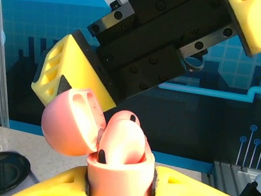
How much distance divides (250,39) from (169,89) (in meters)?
0.62

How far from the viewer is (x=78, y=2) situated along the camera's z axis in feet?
2.27

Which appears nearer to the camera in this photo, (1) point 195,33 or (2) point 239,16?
(2) point 239,16

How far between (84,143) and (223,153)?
0.74 m

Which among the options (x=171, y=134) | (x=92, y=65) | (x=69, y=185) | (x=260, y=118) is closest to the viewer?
(x=69, y=185)

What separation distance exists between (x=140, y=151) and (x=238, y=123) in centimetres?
69.2

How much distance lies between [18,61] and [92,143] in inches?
32.03

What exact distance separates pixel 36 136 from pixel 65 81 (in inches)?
28.23

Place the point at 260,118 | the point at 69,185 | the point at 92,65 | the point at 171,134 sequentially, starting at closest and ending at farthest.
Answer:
1. the point at 69,185
2. the point at 92,65
3. the point at 260,118
4. the point at 171,134

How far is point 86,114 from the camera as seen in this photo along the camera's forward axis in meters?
0.08

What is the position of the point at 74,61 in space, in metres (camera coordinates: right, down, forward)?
(-0.033, -0.022, 0.144)

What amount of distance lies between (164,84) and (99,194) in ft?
2.14

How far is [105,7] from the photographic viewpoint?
678mm

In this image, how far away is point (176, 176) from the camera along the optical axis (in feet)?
0.27

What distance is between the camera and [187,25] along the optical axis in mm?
164

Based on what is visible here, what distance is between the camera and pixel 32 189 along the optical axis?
71 mm

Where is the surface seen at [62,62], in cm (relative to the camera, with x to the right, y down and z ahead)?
(-3.7, -1.9, 13.4)

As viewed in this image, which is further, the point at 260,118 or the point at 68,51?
the point at 260,118

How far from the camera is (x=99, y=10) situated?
2.245ft

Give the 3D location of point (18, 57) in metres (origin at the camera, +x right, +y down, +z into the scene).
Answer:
(-0.364, -0.133, 0.790)

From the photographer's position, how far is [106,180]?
7.1cm

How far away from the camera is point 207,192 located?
0.07m

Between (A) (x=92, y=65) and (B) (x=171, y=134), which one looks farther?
(B) (x=171, y=134)
